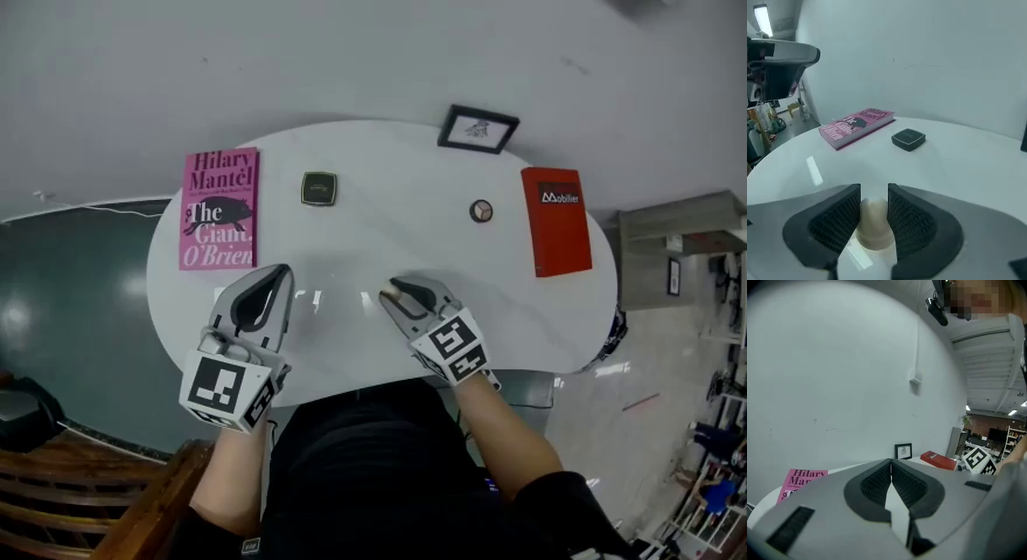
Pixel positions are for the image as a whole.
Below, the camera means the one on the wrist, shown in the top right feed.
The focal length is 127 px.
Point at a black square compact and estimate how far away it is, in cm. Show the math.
Pixel: (909, 138)
Edge pixels: (895, 134), (921, 144)
Apparent size = sqrt((921 - 895)^2 + (144 - 134)^2) = 28 px
Real size ≈ 7.0 cm
Distance from the camera = focal length * real size / apparent size = 127 * 7.0 / 28 = 31.8 cm
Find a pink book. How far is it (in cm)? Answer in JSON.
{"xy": [857, 126], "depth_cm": 40.4}
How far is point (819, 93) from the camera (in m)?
1.81
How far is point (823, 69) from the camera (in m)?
1.31
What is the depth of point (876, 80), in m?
0.62
